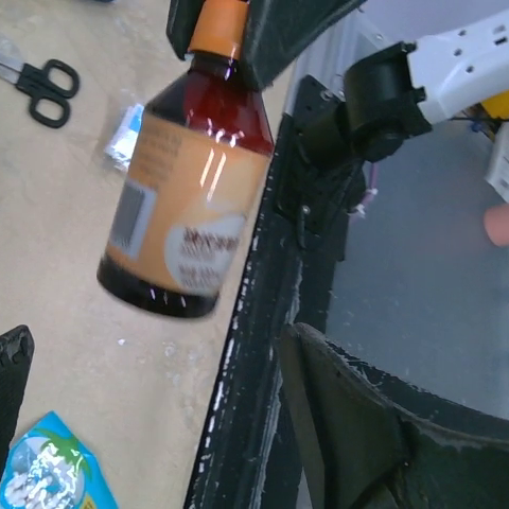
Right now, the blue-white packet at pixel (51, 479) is 0.215 m from the gripper tips.
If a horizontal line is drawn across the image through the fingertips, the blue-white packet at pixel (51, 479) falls below it.
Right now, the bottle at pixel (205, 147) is 0.061 m from the gripper tips.
